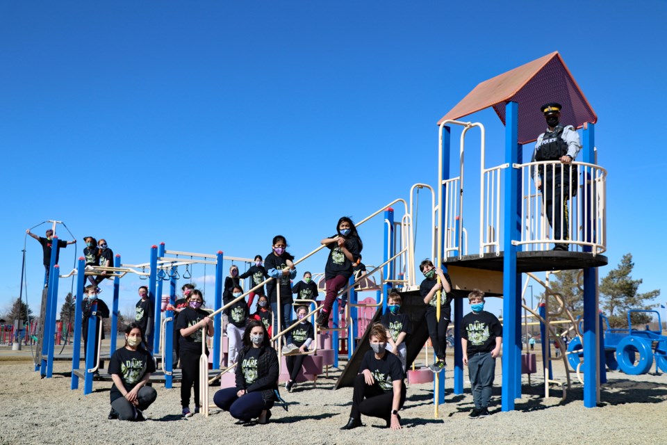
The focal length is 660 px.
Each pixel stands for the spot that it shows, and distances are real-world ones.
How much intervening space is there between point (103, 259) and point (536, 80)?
9.39 meters

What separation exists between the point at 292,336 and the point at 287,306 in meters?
0.59

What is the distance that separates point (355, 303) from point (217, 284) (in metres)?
3.45

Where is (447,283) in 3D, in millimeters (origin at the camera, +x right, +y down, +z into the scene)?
(1551, 830, 9070)

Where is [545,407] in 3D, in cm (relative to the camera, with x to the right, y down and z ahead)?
(285, 249, 895)

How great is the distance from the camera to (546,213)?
29.0 feet

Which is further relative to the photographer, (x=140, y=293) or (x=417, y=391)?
(x=140, y=293)

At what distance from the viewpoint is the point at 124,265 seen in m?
15.3

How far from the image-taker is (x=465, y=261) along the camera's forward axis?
371 inches

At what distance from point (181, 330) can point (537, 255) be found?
474cm

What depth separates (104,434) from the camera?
22.9 feet

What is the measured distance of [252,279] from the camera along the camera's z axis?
1420 centimetres

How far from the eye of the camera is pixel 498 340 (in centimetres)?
823

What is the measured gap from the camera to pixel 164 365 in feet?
40.8

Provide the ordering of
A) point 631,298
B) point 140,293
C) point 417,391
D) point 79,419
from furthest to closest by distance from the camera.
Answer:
1. point 631,298
2. point 140,293
3. point 417,391
4. point 79,419

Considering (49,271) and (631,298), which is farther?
(631,298)

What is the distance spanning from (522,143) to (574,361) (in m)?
7.82

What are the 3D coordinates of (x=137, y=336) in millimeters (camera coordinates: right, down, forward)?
(-2397, 1396, 8109)

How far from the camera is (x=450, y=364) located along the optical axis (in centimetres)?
2008

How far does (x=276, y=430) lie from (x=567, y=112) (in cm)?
704

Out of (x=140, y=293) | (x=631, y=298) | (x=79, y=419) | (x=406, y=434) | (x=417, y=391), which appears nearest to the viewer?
(x=406, y=434)

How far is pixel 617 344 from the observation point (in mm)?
17062

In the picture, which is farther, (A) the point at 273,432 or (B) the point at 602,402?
(B) the point at 602,402
